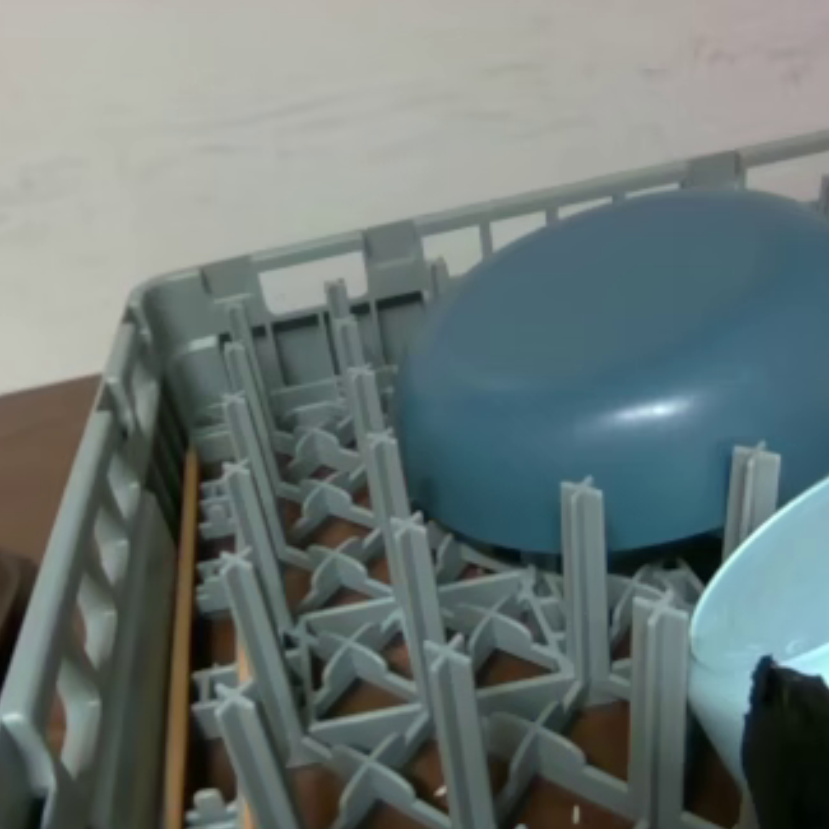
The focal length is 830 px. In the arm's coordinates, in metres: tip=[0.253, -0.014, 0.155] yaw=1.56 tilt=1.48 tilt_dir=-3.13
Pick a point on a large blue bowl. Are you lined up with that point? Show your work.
Large blue bowl: pixel (674, 332)
Where the gripper would land if lowered straight down: below the picture
Gap right in the picture ≈ 0.109 m
Gap up in the picture ≈ 0.194 m
Picture right, in the arm's axes = (cos(yaw), sin(yaw)) = (cos(1.56), sin(1.56)) = (0.011, 1.000)
Picture up, in the arm's axes = (-sin(yaw), cos(yaw)) = (-1.000, 0.011)
Move = gap right · picture right + gap up · picture up = 0.109 · (0.011, 1.000) + 0.194 · (-1.000, 0.011) = (-0.193, 0.111) m
Target = tip + move = (0.253, -0.014) + (-0.193, 0.111) = (0.060, 0.097) m
Length of the move = √((-0.193)² + 0.111²) = 0.223 m
Lined up (within 0.02 m)? 0.223 ≥ 0.02, so no
